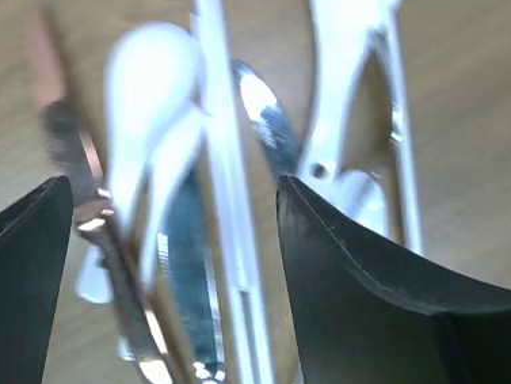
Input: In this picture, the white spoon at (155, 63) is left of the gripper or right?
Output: Confirmed: left.
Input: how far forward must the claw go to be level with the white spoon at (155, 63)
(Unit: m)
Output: Close to 0.098 m.
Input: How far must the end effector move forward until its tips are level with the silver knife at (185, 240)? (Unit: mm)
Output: Approx. 40 mm.
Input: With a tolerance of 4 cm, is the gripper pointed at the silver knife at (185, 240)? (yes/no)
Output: no
